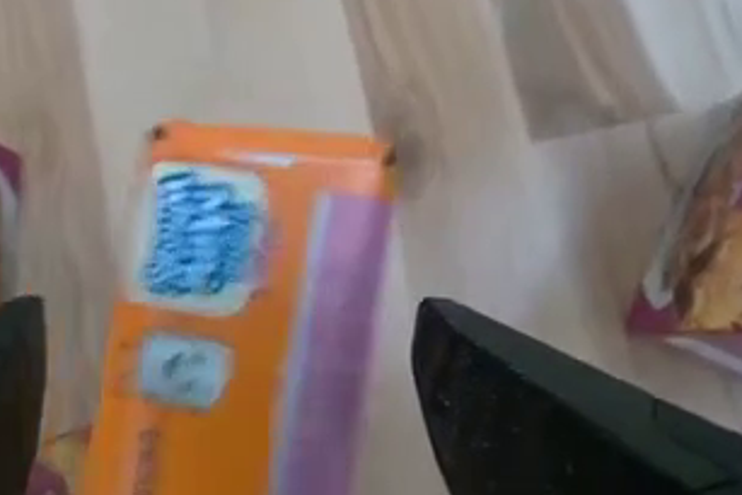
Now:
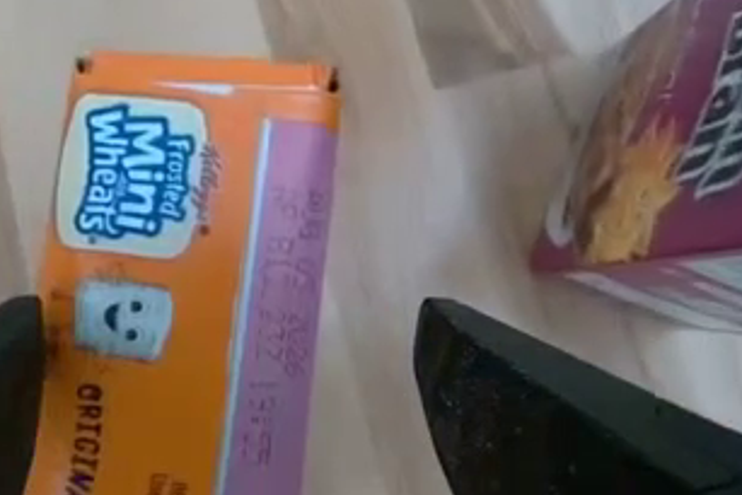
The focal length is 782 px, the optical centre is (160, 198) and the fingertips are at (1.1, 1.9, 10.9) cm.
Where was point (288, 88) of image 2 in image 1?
[346, 161]
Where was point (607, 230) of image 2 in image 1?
[709, 297]
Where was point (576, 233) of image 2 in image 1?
[675, 296]
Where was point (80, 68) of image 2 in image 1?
[157, 135]
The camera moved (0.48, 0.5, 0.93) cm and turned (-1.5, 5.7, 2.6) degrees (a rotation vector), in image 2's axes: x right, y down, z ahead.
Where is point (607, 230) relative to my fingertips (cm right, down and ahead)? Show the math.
Same point in image 1: (709, 297)
Lens distortion: small
With the camera's turn undone = (709, 297) rotated by (1.5, -5.7, -2.6) degrees = (602, 249)
Shift in y = 249 − 230 = 19 px
Pixels from centre = 249 − 198 = 51 px
Depth = (focal length × move down − pixels from centre × move ahead) ÷ shift = (782 × 0.5 − 51 × 0.93) ÷ 19 = (391 − 47.43) ÷ 19 = 343.57 ÷ 19 = 18.1 cm
Right of the camera ≈ 10.5 cm
Down from the camera ≈ 0.7 cm
Offset = (right, down, depth) − fingertips = (10.5, 0.7, 18.1) − (1.1, 1.9, 10.9) = (9.4, -1.2, 7.2) cm
If I closed now, would that point be between the fingertips? no
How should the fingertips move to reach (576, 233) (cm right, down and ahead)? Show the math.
Same point in image 1: (675, 296)
Lens distortion: small
With the camera's turn undone = (675, 296) rotated by (1.5, -5.7, -2.6) degrees = (572, 250)
Shift in y = 250 − 233 = 17 px
Pixels from centre = 250 − 198 = 52 px
Depth = (focal length × move down − pixels from centre × move ahead) ÷ shift = (782 × 0.5 − 52 × 0.93) ÷ 17 = (391 − 48.36) ÷ 17 = 342.64 ÷ 17 = 20.2 cm
Right of the camera = (x − centre x) × depth ÷ focal length = (576 − 160) × 20.2 ÷ 782 = 10.7 cm
Down from the camera = (y − centre y) × depth ÷ focal length = (233 − 198) × 20.2 ÷ 782 = 0.9 cm
Offset = (right, down, depth) − fingertips = (10.7, 0.9, 20.2) − (1.1, 1.9, 10.9) = (9.6, -1.0, 9.3) cm
If I closed now, would that point be between the fingertips? no
